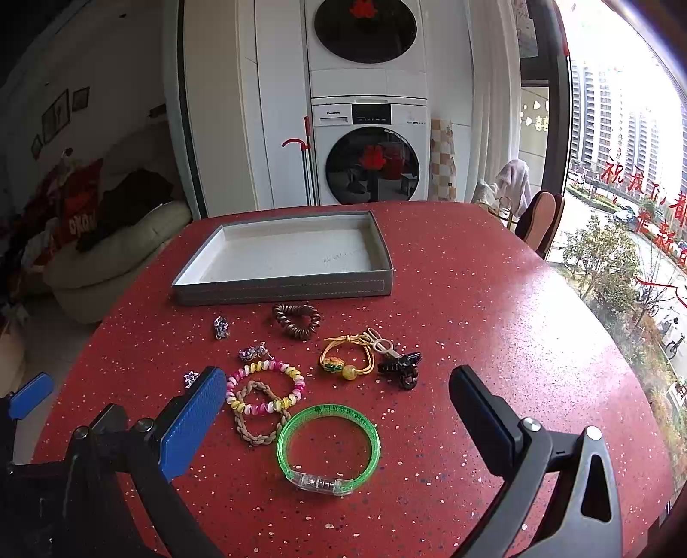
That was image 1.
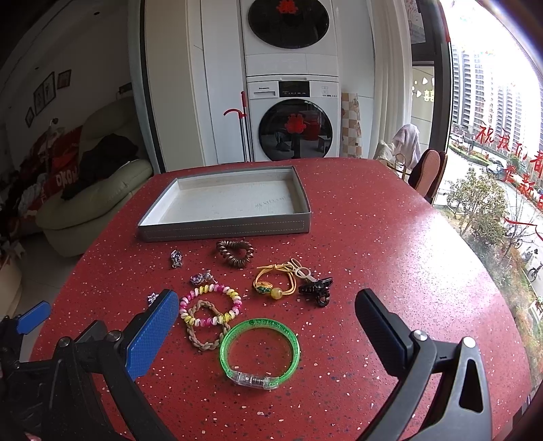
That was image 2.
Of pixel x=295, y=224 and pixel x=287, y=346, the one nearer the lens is pixel x=287, y=346.
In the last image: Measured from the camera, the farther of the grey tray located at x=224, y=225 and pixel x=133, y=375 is the grey tray located at x=224, y=225.
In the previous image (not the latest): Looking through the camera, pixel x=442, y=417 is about 0.19 m away.
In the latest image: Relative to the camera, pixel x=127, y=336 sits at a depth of 0.06 m.
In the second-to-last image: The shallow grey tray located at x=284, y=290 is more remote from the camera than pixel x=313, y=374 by 0.08 m.
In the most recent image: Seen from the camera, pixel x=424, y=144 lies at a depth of 1.18 m.
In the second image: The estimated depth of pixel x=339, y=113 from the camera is 1.16 m.
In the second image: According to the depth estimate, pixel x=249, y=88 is 1.08 m from the camera.
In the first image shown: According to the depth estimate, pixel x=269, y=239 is 0.47 m from the camera.
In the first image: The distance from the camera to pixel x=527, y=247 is 0.40 m.
